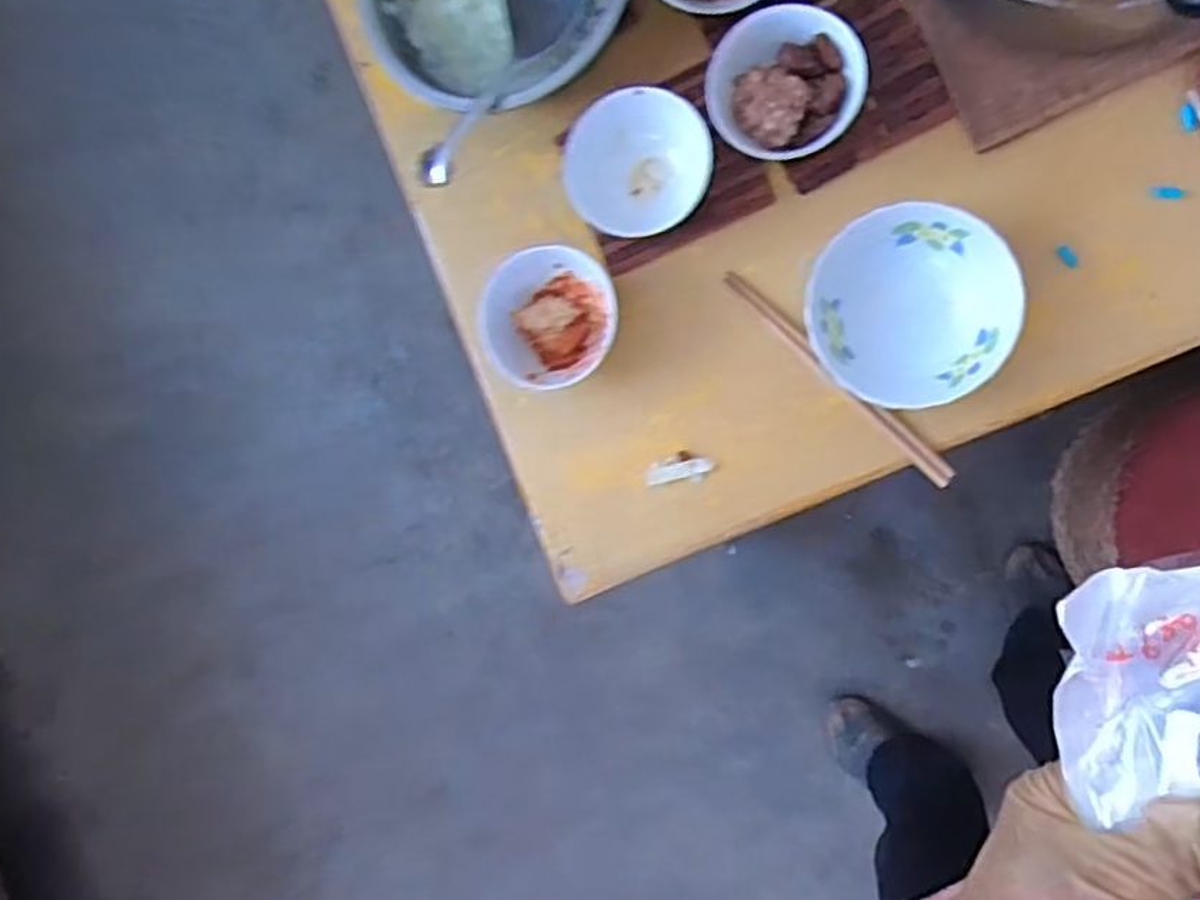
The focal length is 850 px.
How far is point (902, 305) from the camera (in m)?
0.604
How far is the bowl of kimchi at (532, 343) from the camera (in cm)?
68.7
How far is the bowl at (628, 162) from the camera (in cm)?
66.7
